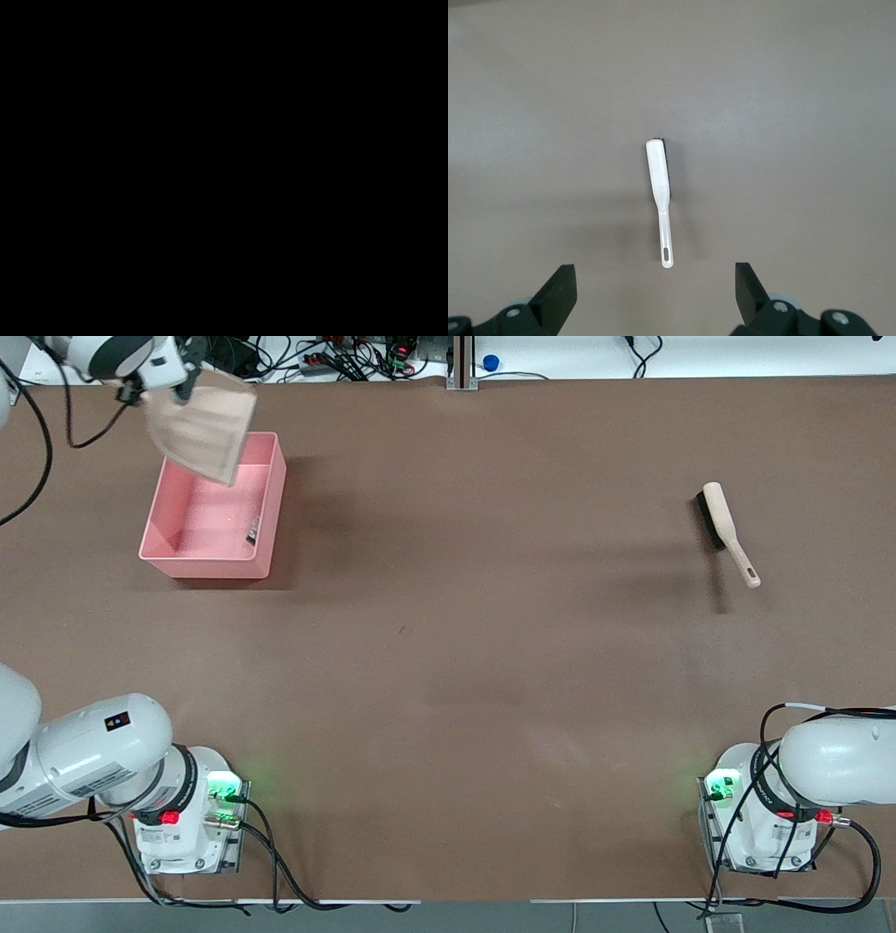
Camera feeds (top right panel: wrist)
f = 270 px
The separation between the fingertips and the brush at <660, 183> measures 43.8 centimetres.
